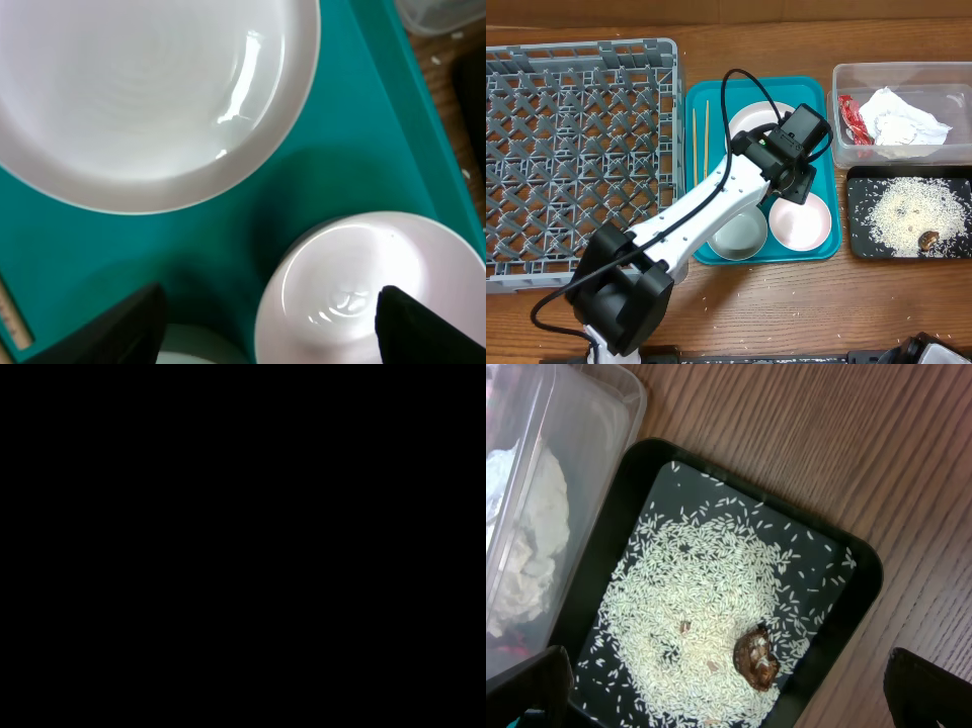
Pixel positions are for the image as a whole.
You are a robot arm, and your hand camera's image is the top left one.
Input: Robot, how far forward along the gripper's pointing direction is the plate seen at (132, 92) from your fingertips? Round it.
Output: around 5 inches
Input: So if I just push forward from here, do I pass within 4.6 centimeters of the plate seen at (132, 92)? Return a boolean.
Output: false
